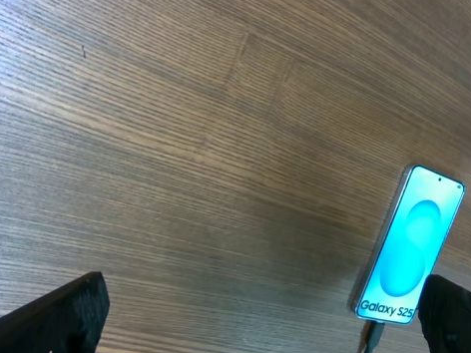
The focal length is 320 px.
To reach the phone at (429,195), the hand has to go right.
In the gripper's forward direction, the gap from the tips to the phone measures 18 cm.
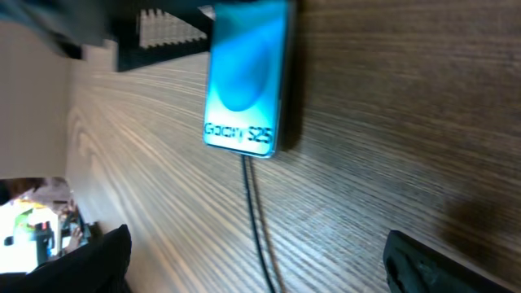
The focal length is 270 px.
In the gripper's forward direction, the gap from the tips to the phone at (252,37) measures 9 cm.
